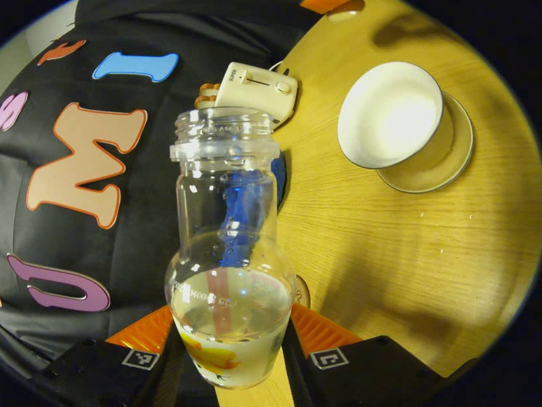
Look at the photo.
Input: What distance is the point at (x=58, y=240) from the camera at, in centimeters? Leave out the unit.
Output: 34.1
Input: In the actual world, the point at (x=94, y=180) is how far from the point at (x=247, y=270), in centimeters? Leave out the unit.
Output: 55.1
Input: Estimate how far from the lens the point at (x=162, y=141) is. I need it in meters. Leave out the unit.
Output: 0.470
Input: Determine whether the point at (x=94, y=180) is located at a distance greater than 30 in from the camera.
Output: No
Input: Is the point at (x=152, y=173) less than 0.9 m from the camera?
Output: Yes
